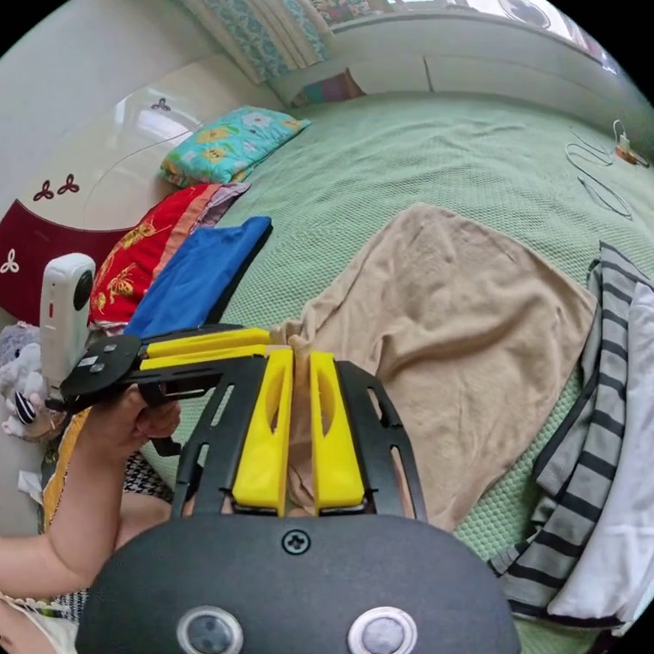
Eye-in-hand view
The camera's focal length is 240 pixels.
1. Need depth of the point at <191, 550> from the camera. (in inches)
Approx. 1.3 in
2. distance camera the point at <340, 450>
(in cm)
Approx. 6.8 cm
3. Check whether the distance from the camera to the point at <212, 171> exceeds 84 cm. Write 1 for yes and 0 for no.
0
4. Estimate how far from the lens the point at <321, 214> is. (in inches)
Approx. 14.1 in
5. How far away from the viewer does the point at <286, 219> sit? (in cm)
Approx. 40.0 cm
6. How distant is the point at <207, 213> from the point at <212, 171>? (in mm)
Approx. 165 mm
